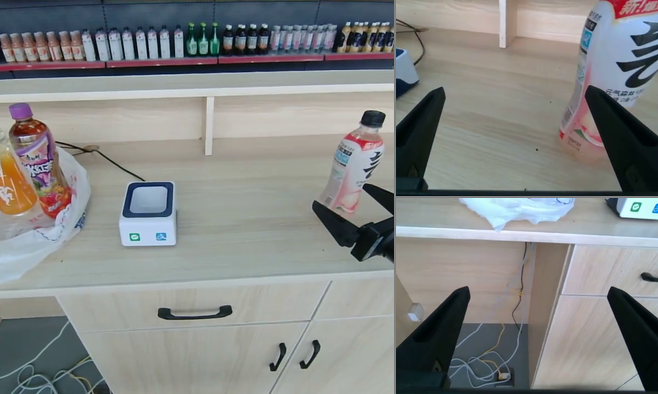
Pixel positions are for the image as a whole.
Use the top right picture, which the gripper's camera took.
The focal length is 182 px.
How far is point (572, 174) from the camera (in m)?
0.210
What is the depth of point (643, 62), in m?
0.130
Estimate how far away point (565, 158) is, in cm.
22.6
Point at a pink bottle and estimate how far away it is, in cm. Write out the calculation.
Location: (612, 77)
Endpoints: (580, 46), (645, 89)
Size in pixels = sqrt((645 - 580)**2 + (89 - 46)**2) = 78 px
True size ~ 6.3 cm
Depth = focal length * true size / size in pixels = 182 * 6.3 / 78 = 14.7 cm
